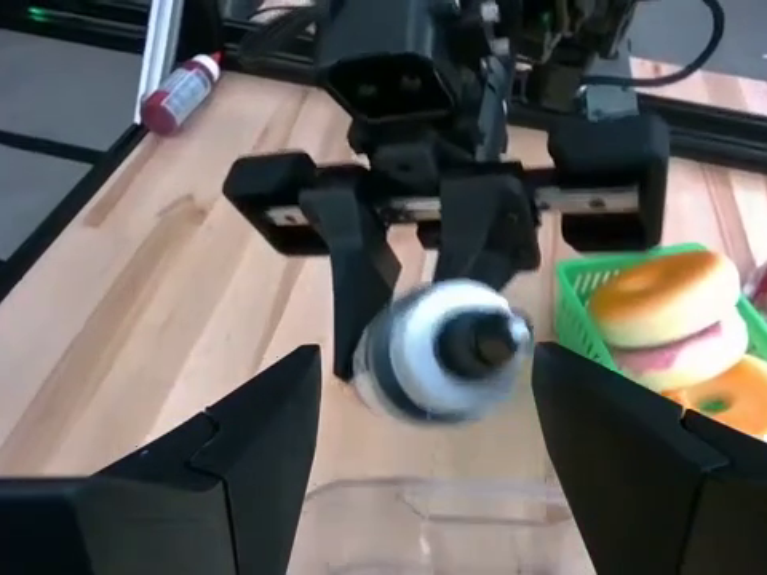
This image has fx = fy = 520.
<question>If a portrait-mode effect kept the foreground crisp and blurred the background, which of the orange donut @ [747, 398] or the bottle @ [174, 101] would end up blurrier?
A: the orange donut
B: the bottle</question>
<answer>B</answer>
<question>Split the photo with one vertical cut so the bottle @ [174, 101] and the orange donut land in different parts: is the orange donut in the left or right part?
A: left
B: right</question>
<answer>B</answer>
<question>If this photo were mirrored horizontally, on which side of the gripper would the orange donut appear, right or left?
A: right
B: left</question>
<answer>B</answer>
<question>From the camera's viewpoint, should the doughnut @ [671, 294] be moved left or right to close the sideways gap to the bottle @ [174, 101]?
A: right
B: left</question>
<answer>B</answer>
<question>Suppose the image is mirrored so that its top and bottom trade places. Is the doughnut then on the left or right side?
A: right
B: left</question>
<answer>A</answer>
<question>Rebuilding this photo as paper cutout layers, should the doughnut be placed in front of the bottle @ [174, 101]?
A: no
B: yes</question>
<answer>B</answer>
